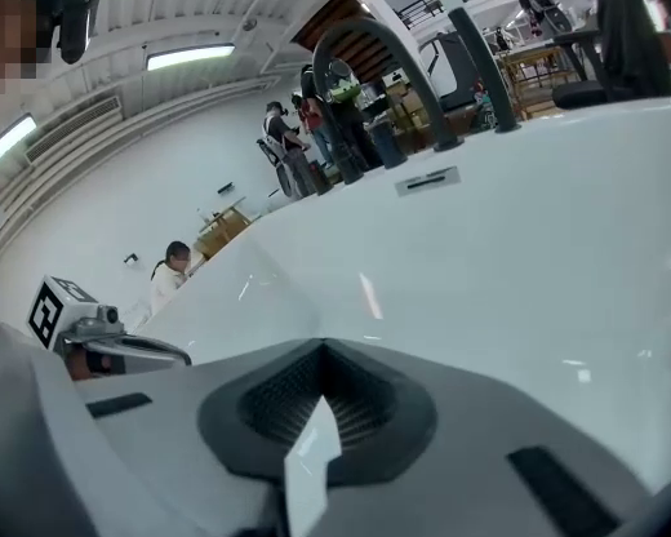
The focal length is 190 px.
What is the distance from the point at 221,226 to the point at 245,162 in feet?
5.369

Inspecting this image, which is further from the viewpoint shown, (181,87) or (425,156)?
(181,87)

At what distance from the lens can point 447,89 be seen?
1654 mm

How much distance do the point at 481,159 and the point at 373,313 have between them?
0.379 m

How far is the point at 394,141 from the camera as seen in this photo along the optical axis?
0.266 m

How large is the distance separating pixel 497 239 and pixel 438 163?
0.433ft

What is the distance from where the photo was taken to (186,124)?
184.8 cm

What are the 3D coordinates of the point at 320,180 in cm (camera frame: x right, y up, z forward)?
(-3.1, 19.2, 39.3)

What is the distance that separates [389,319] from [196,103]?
10.995 feet

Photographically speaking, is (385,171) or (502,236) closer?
(502,236)

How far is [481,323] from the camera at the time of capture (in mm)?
295

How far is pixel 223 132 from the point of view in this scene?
2250 millimetres

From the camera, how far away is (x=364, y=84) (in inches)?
91.70

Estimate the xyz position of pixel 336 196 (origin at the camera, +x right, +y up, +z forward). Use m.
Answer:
(0.002, 0.138, 0.357)

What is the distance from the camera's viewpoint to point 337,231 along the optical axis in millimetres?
406

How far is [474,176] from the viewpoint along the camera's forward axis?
0.661ft

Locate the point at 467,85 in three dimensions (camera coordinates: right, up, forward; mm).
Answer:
(1655, 2106, 1474)

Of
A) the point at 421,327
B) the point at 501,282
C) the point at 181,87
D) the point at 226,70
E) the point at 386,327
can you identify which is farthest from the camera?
the point at 226,70

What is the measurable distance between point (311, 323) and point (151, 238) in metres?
2.437

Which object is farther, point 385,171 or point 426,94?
point 385,171

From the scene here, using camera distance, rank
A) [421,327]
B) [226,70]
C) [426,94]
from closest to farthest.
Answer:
[426,94]
[421,327]
[226,70]

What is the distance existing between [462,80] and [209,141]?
3520 millimetres

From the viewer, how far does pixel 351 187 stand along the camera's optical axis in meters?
0.326
